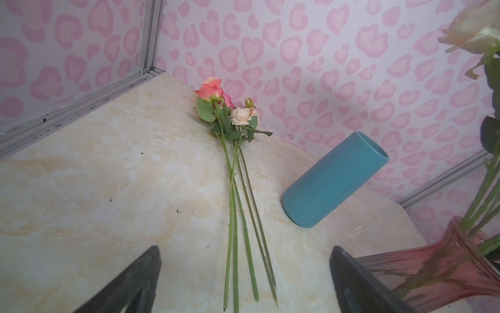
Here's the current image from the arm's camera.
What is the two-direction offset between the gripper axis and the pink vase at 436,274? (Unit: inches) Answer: Right by 10.6 inches and down by 6.2 inches.
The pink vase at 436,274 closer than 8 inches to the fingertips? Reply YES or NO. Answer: NO.
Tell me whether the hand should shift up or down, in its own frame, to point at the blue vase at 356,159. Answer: Down.
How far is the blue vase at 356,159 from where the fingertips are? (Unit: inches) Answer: About 11.4 inches.
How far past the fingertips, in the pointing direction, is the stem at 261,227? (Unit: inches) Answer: About 7.6 inches.
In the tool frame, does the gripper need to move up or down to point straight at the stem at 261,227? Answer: Down.
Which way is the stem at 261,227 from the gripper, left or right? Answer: Right.
